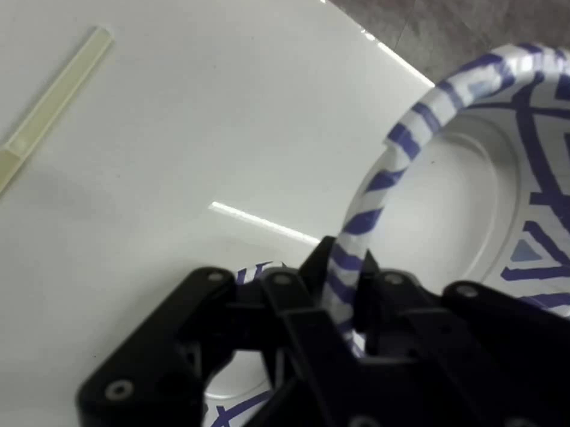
The estimated depth of point <153, 342> from the camera is 97 millimetres.
Point <361, 17> lies at roughly 1285 millimetres from the camera.
From where the picture was taken, point <532, 23> is about 1698 millimetres away.
Point <557, 250> lies at roughly 202 millimetres from the camera.
Point <394, 62> is farther from the camera than point <125, 65> by 107 millimetres.
